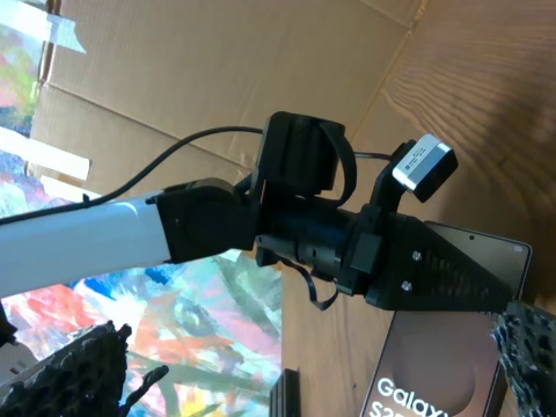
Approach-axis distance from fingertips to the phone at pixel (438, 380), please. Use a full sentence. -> Moving straight along its axis, the tool tip reaches the level of the phone at pixel (438, 380) after 12.1 cm.
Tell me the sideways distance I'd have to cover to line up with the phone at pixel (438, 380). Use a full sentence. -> The arm's lateral step to align the jaws with the phone at pixel (438, 380) is 10.0 cm to the right.
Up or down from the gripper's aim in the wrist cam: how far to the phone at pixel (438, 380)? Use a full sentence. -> In the tool frame, the up-or-down offset from the tool line to the phone at pixel (438, 380) is 15.3 cm down.
